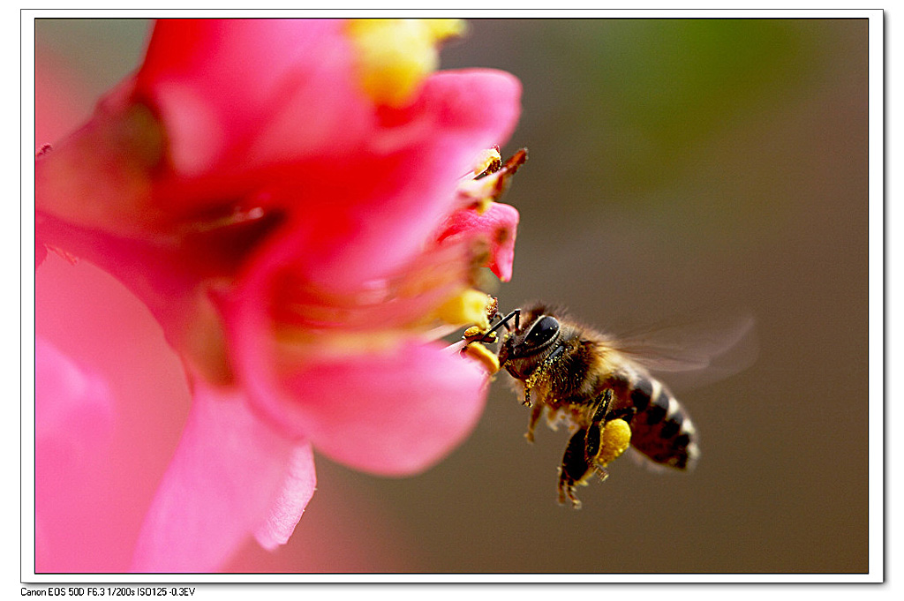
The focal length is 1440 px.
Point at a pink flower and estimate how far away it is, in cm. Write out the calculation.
Location: (293, 255)
Edge pixels: (270, 544), (306, 25)
Apparent span = sqrt((306 - 270)**2 + (544 - 25)**2) = 520 px
Actual span ~ 3.0 cm
Depth = focal length * actual span / apparent span = 1440 * 3.0 / 520 = 8.3 cm
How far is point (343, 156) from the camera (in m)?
0.08
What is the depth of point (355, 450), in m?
0.08
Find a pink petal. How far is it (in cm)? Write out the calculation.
Location: (394, 184)
Edge pixels: (251, 271), (514, 78)
Apparent span = sqrt((514 - 251)**2 + (271 - 78)**2) = 326 px
Actual span ~ 1.8 cm
Depth = focal length * actual span / apparent span = 1440 * 1.8 / 326 = 8.0 cm
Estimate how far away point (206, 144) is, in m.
0.08
